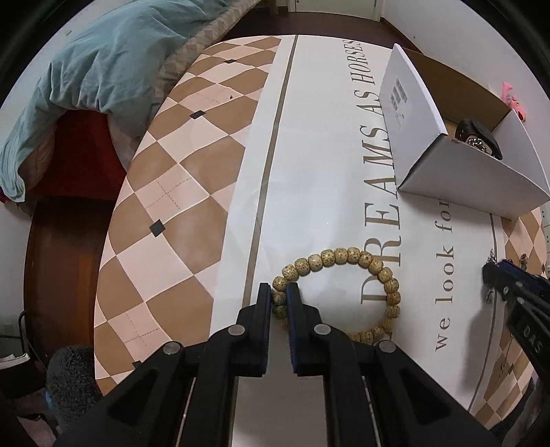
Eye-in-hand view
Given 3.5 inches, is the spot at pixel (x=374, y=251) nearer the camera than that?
no
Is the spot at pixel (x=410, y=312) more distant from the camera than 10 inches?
no
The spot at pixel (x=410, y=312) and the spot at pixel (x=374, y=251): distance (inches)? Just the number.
2.1
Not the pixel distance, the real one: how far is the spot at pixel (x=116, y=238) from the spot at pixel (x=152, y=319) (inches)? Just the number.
3.3
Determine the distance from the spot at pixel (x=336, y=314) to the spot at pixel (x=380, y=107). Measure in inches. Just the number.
7.8
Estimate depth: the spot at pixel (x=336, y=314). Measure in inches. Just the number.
4.9
